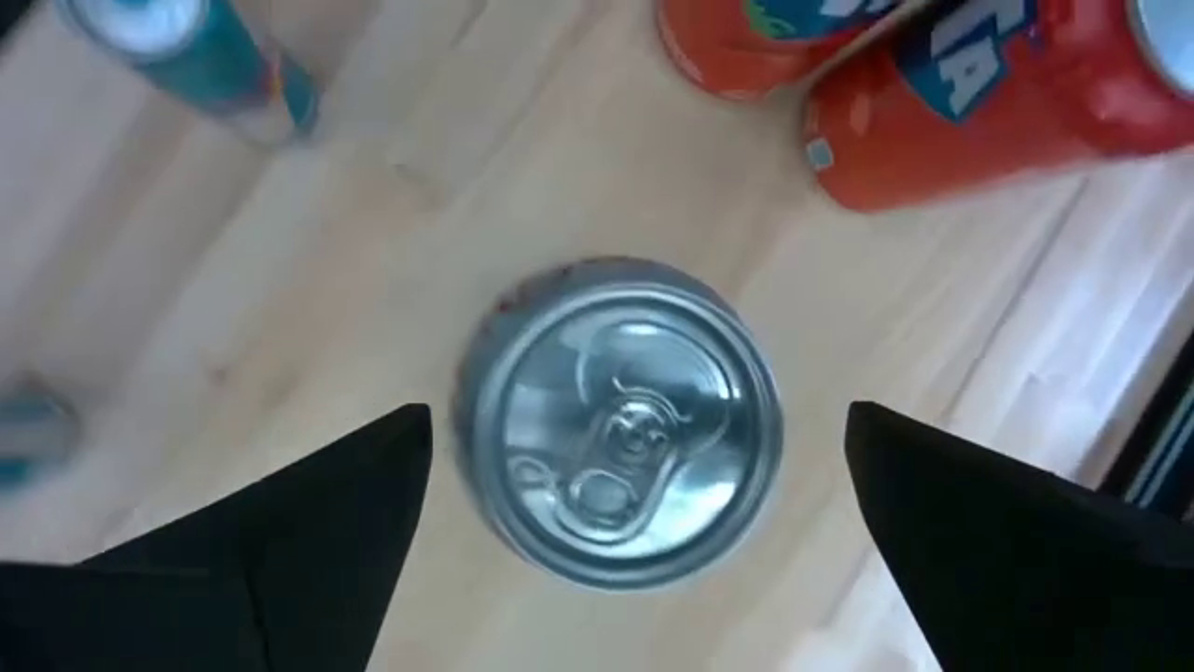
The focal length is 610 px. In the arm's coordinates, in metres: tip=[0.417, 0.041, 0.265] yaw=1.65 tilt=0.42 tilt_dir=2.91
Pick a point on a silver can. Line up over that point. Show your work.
Silver can: pixel (622, 448)
Spot straight below the gripper: (596, 403)
Offset right in the picture: about 0.008 m
Offset up in the picture: about -0.015 m
Picture right, in the arm's axes = (cos(yaw), sin(yaw)) = (cos(1.65), sin(1.65)) = (-0.079, 0.997)
Picture up, in the arm's axes = (-sin(yaw), cos(yaw)) = (-0.997, -0.079)
Move = offset right * picture right + offset up * picture up = 0.008 * (-0.079, 0.997) + (-0.015) * (-0.997, -0.079) = (0.014, 0.009) m
Target = tip + move = (0.417, 0.041) + (0.014, 0.009) = (0.431, 0.050) m
Length of the move = sqrt(0.014^2 + 0.009^2) = 0.017 m
Lined up to begin with (within 0.02 m)? 0.017 < 0.02, so yes
